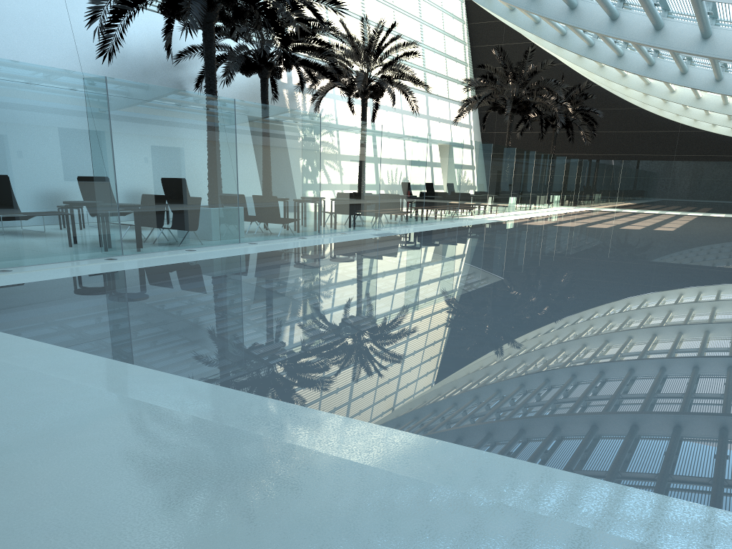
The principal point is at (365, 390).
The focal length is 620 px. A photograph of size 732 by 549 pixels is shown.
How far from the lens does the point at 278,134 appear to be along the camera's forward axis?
12887mm

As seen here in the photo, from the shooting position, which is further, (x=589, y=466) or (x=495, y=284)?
(x=495, y=284)

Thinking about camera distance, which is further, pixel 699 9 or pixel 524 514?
pixel 699 9

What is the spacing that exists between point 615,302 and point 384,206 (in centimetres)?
1059

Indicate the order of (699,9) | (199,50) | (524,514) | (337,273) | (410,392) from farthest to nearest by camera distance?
(199,50)
(699,9)
(337,273)
(410,392)
(524,514)

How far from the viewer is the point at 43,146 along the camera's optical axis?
8.70 meters

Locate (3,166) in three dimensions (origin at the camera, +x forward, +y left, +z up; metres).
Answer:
(8.29, 4.83, 2.98)

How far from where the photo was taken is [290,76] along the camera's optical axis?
23368 millimetres

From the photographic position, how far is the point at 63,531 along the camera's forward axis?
2.43 meters

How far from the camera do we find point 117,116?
9617 mm

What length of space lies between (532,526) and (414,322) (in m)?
3.97

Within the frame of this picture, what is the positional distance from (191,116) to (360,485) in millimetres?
9995

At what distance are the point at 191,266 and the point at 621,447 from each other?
25.4ft

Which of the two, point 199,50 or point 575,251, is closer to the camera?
point 575,251

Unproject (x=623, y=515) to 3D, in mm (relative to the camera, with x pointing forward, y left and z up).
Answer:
(2726, -1127, -548)

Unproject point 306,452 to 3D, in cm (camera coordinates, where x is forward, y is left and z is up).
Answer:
(319, 31, -32)

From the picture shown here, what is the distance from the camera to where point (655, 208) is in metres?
34.7

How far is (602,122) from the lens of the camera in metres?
36.1

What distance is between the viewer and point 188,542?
2.38 meters

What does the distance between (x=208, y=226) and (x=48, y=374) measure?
8.04m

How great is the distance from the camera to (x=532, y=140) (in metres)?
38.3

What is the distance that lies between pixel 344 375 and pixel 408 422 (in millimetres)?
988

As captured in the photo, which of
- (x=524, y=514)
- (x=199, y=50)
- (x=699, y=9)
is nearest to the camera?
(x=524, y=514)
